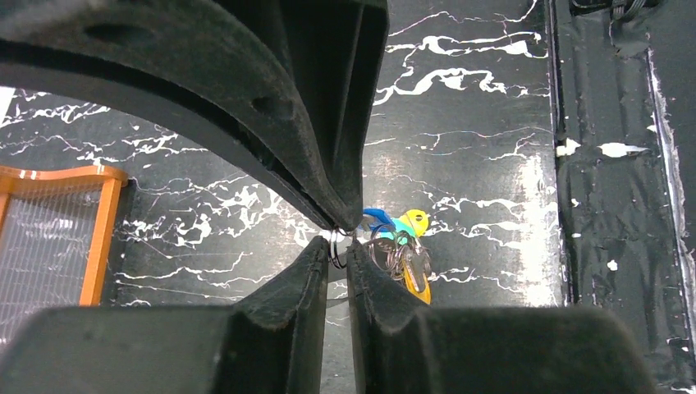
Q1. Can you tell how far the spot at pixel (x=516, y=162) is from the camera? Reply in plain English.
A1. The spot at pixel (x=516, y=162) has a depth from the camera of 28.9 cm.

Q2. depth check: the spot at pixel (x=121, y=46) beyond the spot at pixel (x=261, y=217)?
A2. no

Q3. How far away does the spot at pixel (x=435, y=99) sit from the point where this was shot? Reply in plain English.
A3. The distance from the camera to the spot at pixel (x=435, y=99) comes out to 32.5 cm.

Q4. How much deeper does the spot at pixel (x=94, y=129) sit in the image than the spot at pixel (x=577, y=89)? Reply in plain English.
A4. In this image, the spot at pixel (x=94, y=129) is behind the spot at pixel (x=577, y=89) by roughly 15.3 cm.

